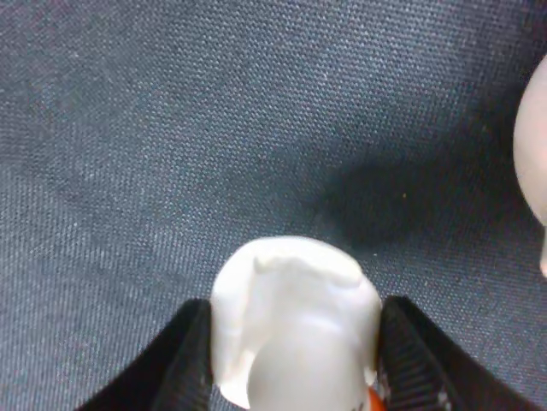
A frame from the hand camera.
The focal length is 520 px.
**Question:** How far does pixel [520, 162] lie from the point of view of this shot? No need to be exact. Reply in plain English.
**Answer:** Pixel [520, 162] sits about 6 in away.

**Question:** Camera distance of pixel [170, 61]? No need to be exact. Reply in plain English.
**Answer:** The depth is 7 in.

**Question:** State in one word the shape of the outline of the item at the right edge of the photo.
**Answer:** Rounded

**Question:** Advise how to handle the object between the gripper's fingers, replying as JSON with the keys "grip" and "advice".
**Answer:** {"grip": "gentle", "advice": "Hold it from both sides with light, even pressure so its smooth surface doesn't slip."}

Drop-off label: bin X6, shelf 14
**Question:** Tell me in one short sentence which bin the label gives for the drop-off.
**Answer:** The label gives bin X6.

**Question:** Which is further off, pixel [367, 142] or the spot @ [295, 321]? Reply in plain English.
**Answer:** Pixel [367, 142] is the more distant one.

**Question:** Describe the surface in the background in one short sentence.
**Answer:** The surface is a dark grey-blue woven fabric.

